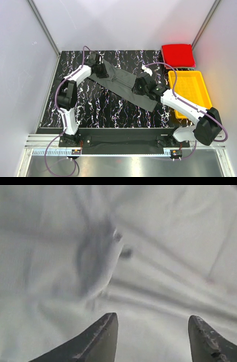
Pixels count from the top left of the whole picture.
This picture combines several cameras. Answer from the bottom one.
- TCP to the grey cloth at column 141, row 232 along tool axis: 11 cm
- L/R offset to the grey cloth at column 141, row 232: 1 cm left
